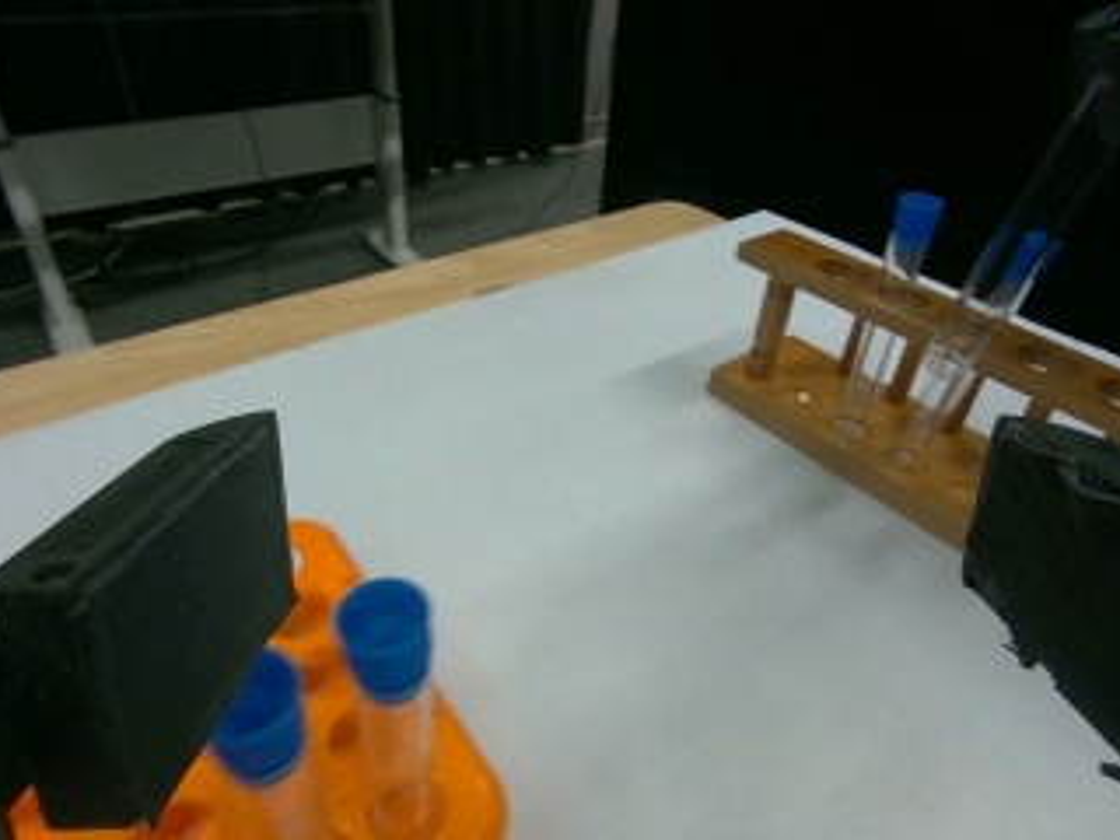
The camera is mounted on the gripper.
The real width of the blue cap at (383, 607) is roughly 0.6 in.
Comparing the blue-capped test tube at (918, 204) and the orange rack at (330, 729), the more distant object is the blue-capped test tube.
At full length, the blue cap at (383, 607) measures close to 0.8 in.
